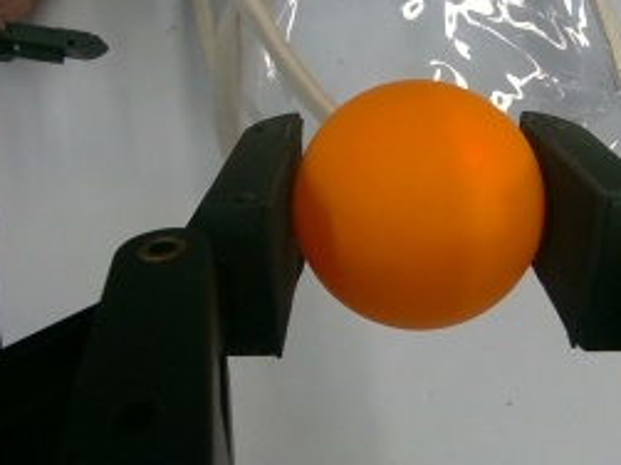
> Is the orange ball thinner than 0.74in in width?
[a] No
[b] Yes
[a]
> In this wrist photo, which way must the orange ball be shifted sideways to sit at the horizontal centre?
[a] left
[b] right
[a]
